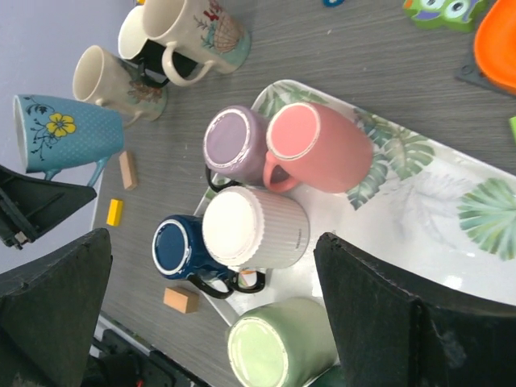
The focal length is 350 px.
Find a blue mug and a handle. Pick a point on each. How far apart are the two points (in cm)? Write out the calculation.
Blue mug: pixel (70, 131), depth ≈ 35.5 cm
Handle: pixel (174, 76), depth ≈ 44.9 cm
Offset across the image ≈ 12.9 cm
Depth offset = 44.9 − 35.5 = 9.4 cm
Distance = √(offset across the image² + depth offset²) = √(12.9² + 9.4²) = 16.0 cm
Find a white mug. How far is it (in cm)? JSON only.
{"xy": [189, 24], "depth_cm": 42.9}
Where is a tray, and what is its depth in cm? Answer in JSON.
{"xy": [452, 219], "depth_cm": 31.8}
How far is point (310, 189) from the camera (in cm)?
41.6
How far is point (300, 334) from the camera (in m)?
0.333
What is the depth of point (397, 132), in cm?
35.4
